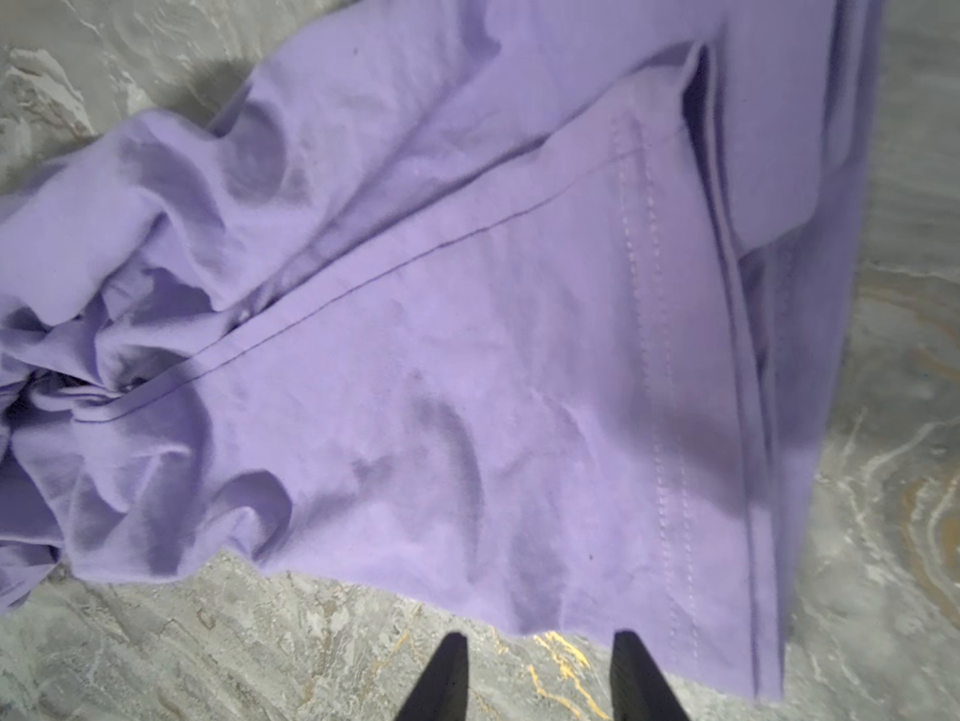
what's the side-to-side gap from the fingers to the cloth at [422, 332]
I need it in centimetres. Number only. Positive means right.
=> -4.0
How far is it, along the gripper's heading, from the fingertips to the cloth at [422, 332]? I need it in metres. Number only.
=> 0.075
